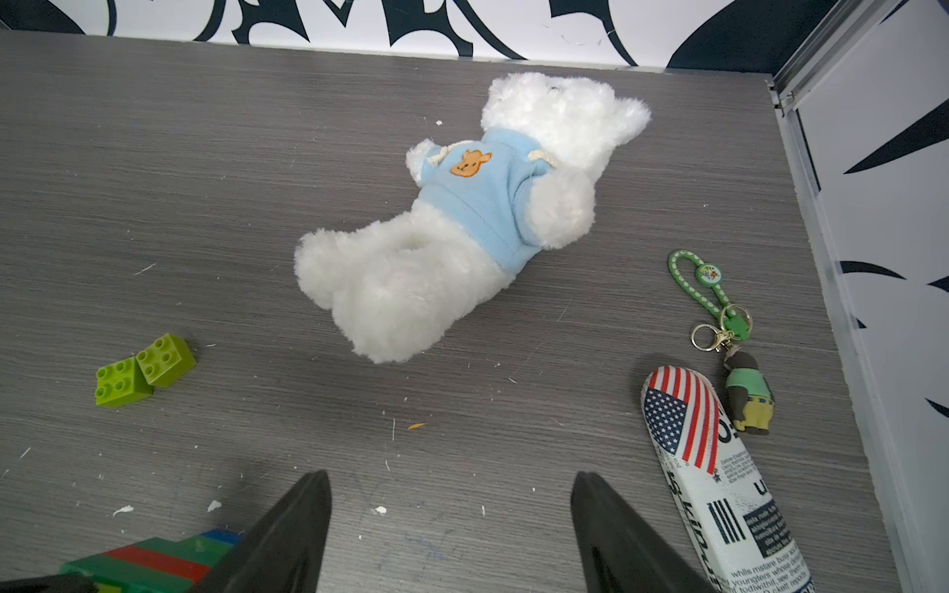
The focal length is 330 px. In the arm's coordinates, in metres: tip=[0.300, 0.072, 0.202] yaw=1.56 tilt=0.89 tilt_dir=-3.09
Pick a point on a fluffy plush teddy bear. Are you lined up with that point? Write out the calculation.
Fluffy plush teddy bear: pixel (400, 276)
Where the gripper would land if lowered vertically: (476, 469)
Offset right in the image: about -0.037 m
Offset up in the image: about 0.092 m
Image right, in the arm's axes = (cos(yaw), sin(yaw)) = (cos(1.56), sin(1.56)) = (0.011, 1.000)
Image up, in the arm's axes = (-sin(yaw), cos(yaw)) = (-1.000, 0.011)
Move = offset right * image right + offset up * image up = -0.037 * (0.011, 1.000) + 0.092 * (-1.000, 0.011) = (-0.092, -0.036) m
Target = tip + move = (0.300, 0.072) + (-0.092, -0.036) = (0.208, 0.036) m
Length of the move = sqrt((-0.092)^2 + (-0.036)^2) = 0.099 m
Lined up (within 0.02 m)? 0.099 >= 0.02, so no
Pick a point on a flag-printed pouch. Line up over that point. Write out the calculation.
Flag-printed pouch: pixel (749, 554)
Where the gripper would land if lowered vertically: (476, 469)
Offset right in the image: about 0.179 m
Offset up in the image: about -0.045 m
Image right, in the arm's axes = (cos(yaw), sin(yaw)) = (cos(1.56), sin(1.56)) = (0.011, 1.000)
Image up, in the arm's axes = (-sin(yaw), cos(yaw)) = (-1.000, 0.011)
Move = offset right * image right + offset up * image up = 0.179 * (0.011, 1.000) + (-0.045) * (-1.000, 0.011) = (0.047, 0.179) m
Target = tip + move = (0.300, 0.072) + (0.047, 0.179) = (0.347, 0.251) m
Length of the move = sqrt(0.047^2 + 0.179^2) = 0.185 m
Lined up before moving (within 0.02 m)? 0.185 >= 0.02, so no
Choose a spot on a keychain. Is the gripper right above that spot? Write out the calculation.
Keychain: pixel (746, 384)
Where the gripper would land if lowered vertically: (476, 469)
Offset right in the image: about 0.219 m
Offset up in the image: about 0.060 m
Image right, in the arm's axes = (cos(yaw), sin(yaw)) = (cos(1.56), sin(1.56)) = (0.011, 1.000)
Image up, in the arm's axes = (-sin(yaw), cos(yaw)) = (-1.000, 0.011)
Move = offset right * image right + offset up * image up = 0.219 * (0.011, 1.000) + 0.060 * (-1.000, 0.011) = (-0.058, 0.220) m
Target = tip + move = (0.300, 0.072) + (-0.058, 0.220) = (0.242, 0.292) m
Length of the move = sqrt((-0.058)^2 + 0.220^2) = 0.228 m
Lined up (within 0.02 m)? 0.228 >= 0.02, so no
